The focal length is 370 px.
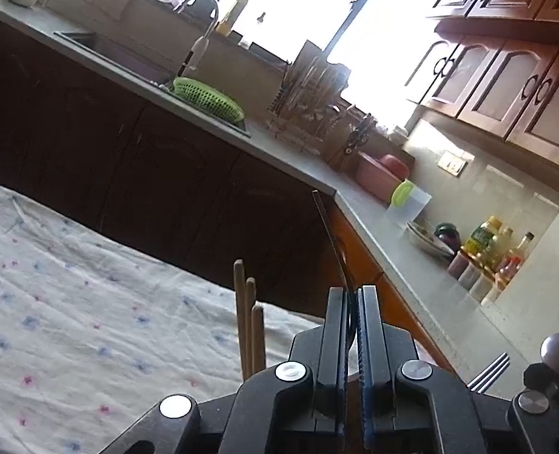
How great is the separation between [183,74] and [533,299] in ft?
4.76

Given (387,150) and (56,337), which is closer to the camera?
(56,337)

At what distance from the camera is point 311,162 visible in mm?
1446

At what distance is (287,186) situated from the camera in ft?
4.12

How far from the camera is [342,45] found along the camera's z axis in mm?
1743

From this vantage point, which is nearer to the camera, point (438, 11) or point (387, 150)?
point (438, 11)

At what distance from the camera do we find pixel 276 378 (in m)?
0.08

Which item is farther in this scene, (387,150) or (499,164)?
(387,150)

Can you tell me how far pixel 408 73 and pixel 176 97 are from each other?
3.901ft

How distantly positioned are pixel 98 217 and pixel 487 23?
63.99 inches

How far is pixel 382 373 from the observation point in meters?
0.08

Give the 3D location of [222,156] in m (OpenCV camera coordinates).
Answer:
(-0.185, -0.222, 1.172)

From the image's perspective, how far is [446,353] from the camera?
24.35 inches

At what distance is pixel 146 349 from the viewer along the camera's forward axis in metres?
0.35

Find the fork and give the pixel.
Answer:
[329, 229]

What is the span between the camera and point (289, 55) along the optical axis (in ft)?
5.63

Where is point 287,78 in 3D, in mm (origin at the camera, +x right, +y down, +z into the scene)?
(16, -601, 1440)

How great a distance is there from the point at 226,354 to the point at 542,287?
0.81m
